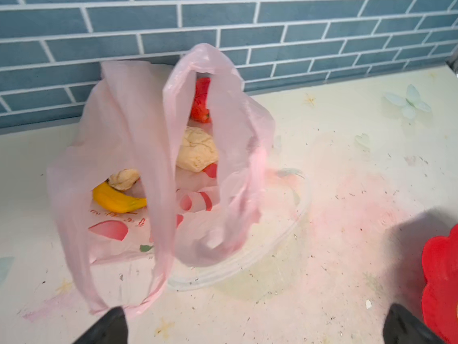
Query: Would the pale-pink plastic bag located at (137, 111) appear on the left or right if this photo were shown mirrored?
Result: right
Query: Which way, right or left, is the wrong direction to pan the camera to centre the yellow banana located at (118, 203)?
Result: right
Query: If I flick the yellow banana located at (118, 203) sideways toward whichever left-or-right border of the image is farthest, does it go left or right?
Result: right
Query: Which side edge, right or left, would the pale-pink plastic bag located at (137, 111) leave the frame through if it took the longest horizontal path out?
Result: right
